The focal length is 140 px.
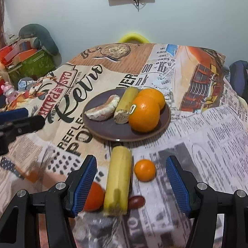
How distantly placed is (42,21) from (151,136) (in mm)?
1783

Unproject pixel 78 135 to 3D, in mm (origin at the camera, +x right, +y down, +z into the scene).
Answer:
(-98, 25, 293)

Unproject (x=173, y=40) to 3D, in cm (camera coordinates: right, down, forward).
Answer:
(44.1, -76.8, 107.6)

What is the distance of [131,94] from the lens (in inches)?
12.62

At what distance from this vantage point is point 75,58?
55.1 cm

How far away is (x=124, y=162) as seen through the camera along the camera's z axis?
0.204 metres

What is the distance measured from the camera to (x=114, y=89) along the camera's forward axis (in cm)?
38.2

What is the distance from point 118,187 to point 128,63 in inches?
17.93

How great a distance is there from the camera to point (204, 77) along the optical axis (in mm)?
368

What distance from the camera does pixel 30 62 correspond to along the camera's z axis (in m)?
1.140

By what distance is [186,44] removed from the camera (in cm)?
107.0

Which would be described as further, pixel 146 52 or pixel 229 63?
pixel 229 63

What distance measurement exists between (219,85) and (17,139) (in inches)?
23.40

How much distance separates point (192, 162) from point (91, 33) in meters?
1.446

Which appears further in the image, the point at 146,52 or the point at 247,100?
the point at 247,100

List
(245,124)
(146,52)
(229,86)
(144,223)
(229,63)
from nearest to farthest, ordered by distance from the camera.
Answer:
1. (144,223)
2. (245,124)
3. (229,86)
4. (146,52)
5. (229,63)

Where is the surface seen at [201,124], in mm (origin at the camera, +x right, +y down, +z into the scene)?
(163, 0, 266)

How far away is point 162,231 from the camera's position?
0.148 metres

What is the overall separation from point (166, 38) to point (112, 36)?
20.25 inches

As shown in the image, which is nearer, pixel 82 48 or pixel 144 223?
pixel 144 223

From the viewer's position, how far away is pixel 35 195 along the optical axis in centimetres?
6.3

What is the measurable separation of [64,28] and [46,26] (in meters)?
0.258

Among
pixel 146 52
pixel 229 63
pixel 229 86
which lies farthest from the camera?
pixel 229 63
